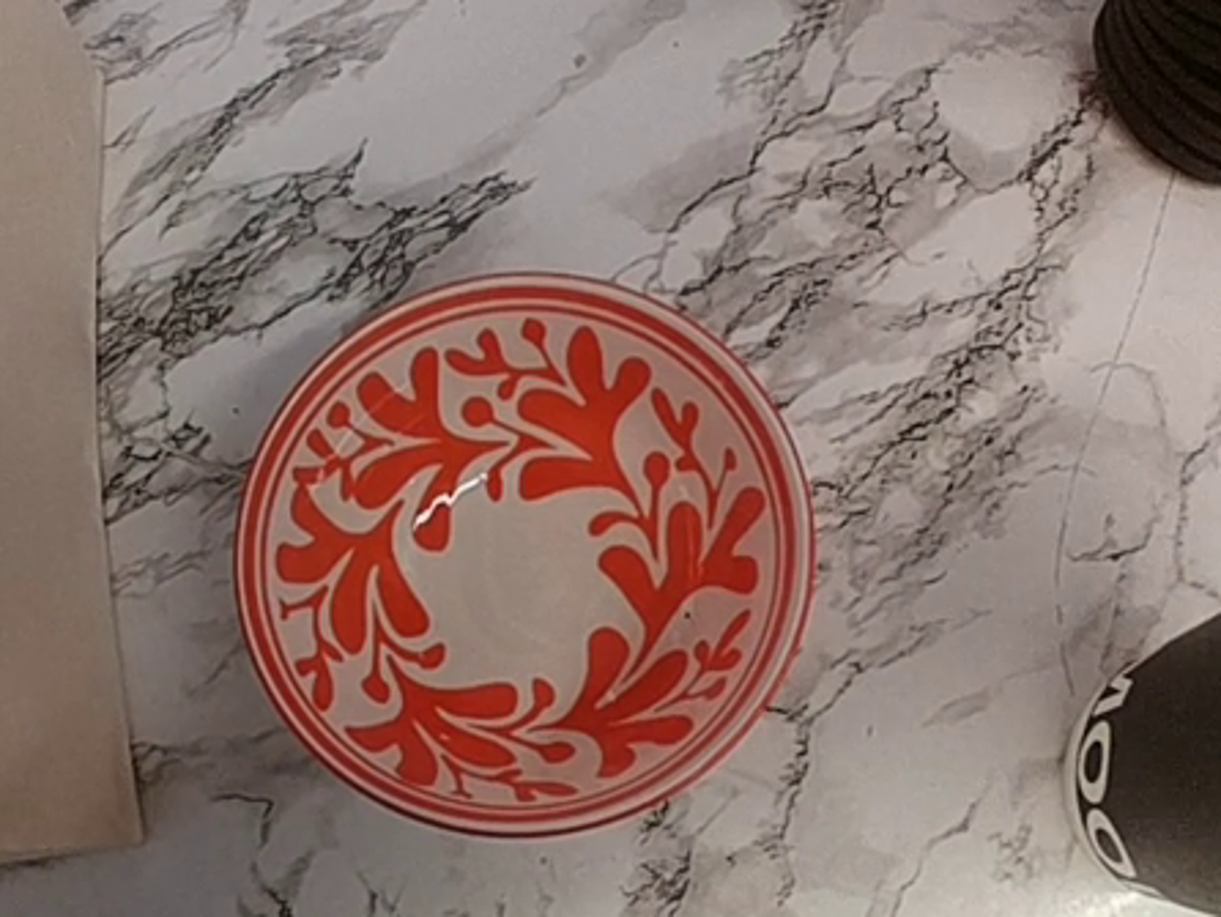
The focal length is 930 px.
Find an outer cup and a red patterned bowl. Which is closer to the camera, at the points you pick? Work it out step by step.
Outer cup: pixel (1192, 803), depth ≈ 13.8 cm
Red patterned bowl: pixel (529, 548), depth ≈ 22.2 cm
Compare the depths: 13.8 < 22.2
Closer to the camera: outer cup
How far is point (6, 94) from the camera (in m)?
0.225
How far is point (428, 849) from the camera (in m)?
0.216
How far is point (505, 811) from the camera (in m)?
0.167
